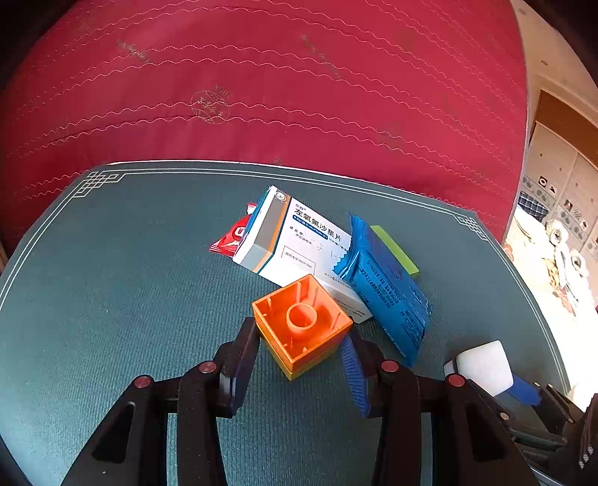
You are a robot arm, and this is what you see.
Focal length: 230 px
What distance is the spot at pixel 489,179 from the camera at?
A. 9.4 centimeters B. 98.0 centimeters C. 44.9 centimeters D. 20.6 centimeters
C
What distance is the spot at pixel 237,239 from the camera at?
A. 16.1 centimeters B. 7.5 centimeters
A
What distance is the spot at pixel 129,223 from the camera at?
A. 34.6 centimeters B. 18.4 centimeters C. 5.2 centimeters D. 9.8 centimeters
B
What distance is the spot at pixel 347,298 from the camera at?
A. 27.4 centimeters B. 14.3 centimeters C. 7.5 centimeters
B
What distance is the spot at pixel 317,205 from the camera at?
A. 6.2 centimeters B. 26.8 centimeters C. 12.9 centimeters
B
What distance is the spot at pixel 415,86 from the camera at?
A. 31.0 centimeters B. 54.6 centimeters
A
